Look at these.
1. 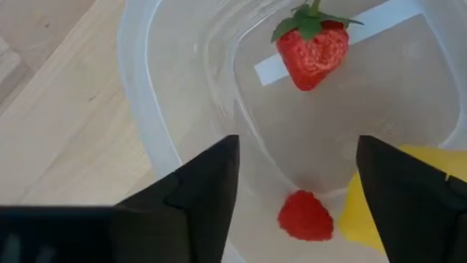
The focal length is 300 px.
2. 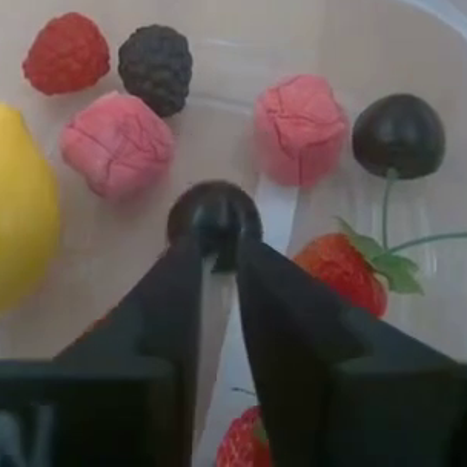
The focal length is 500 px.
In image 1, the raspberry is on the right.
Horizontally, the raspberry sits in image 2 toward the left.
